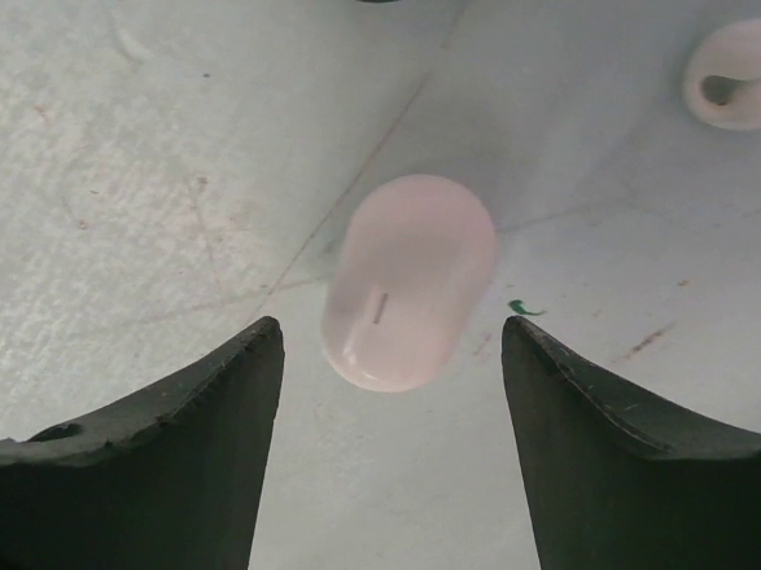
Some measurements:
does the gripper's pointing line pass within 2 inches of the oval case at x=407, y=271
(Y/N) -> Y
